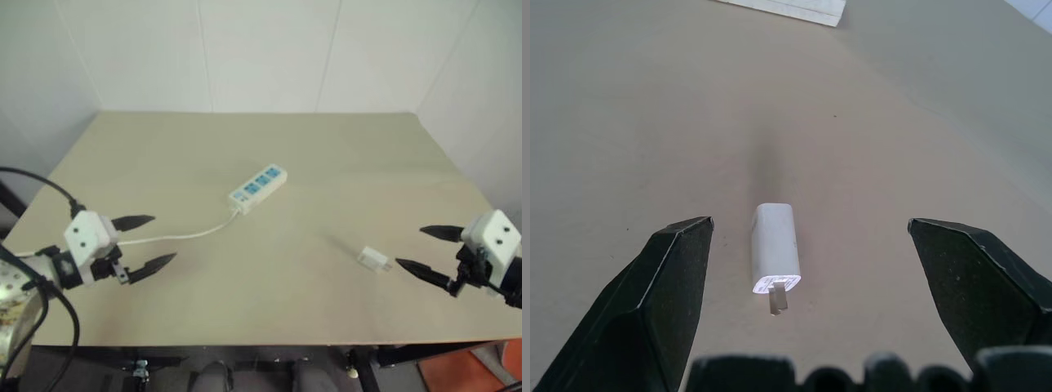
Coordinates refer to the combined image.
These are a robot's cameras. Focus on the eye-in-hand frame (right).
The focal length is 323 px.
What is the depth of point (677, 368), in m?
0.07
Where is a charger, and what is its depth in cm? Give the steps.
Position in the image: (774, 249)
Opposite edges: (752, 259), (798, 258)
Size in the image = √((798 − 752)² + (259 − 258)²) = 46 px
Actual size ≈ 2.4 cm
Depth = focal length × actual size ÷ size in the image = 323 × 2.4 ÷ 46 = 16.9 cm
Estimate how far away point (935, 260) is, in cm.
8.8
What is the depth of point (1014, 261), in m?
0.07
